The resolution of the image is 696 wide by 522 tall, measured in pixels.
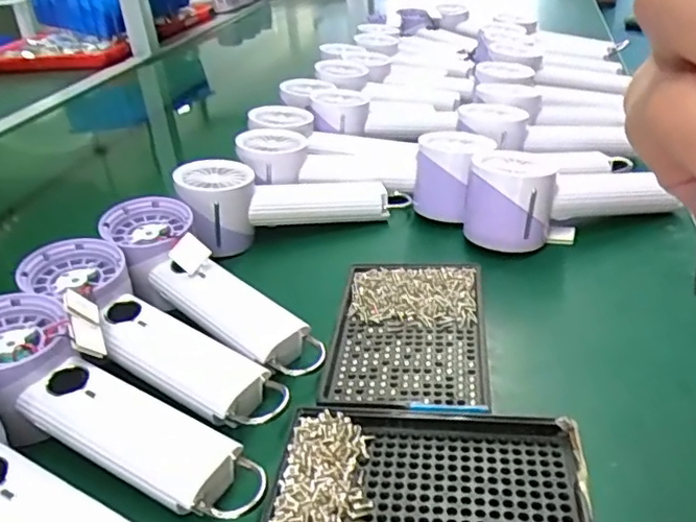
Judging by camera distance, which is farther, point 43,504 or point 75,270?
point 75,270

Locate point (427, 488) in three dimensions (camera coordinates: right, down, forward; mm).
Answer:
(36, 103, 286)

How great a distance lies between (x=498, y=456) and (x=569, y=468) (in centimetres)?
3.2

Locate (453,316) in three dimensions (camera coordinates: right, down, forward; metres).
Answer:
(0.066, 0.035, 0.394)

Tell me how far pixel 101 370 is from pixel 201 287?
0.090 meters

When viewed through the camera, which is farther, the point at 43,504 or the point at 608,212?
the point at 608,212

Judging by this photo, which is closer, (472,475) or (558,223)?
(472,475)

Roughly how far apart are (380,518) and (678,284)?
0.290 m

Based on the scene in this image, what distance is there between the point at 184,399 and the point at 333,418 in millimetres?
85

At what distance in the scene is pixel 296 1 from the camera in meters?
2.391

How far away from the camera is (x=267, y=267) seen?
1.689 ft

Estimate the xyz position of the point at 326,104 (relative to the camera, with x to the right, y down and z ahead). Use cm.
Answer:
(-2.3, -16.3, 65.6)

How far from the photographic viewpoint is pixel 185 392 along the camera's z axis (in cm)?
34.3

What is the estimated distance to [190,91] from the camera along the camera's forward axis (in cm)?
152.6

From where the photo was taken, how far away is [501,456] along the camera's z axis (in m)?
0.297

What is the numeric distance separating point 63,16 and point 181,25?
242 mm

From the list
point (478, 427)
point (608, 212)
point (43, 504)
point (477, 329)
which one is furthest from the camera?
point (608, 212)

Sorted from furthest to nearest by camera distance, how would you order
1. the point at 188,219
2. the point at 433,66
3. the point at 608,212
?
the point at 433,66, the point at 608,212, the point at 188,219

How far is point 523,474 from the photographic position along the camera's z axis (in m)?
0.287

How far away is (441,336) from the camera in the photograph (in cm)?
38.1

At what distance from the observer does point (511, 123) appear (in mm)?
567

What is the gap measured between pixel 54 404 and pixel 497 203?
31.5cm

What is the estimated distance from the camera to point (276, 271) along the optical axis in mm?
516
